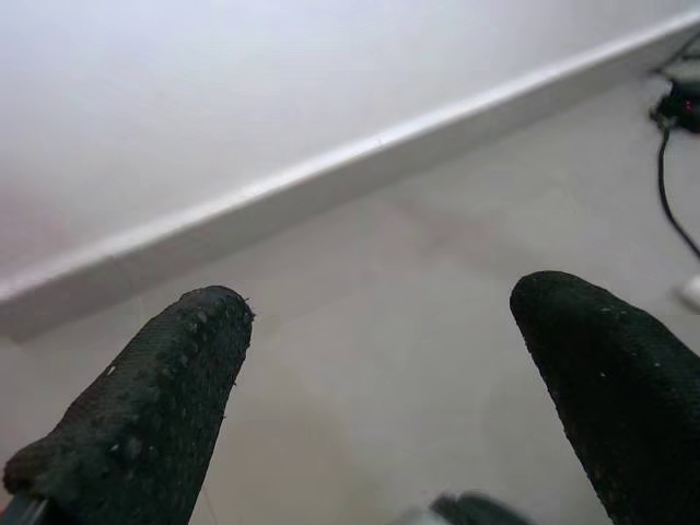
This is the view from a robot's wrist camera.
closer: the skirting board located at (361,164) or the surface at (206,304) = The surface at (206,304).
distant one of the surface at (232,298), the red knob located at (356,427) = Not visible.
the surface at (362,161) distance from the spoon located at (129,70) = Not in frame.
